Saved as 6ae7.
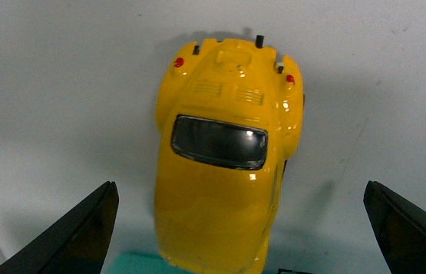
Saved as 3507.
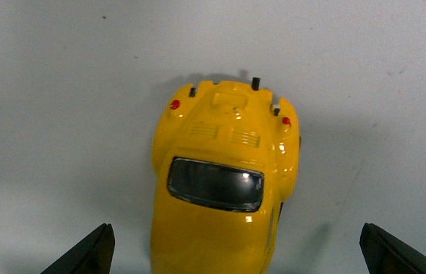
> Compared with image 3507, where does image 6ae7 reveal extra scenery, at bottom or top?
bottom
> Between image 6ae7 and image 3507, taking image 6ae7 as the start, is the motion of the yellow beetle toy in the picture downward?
yes
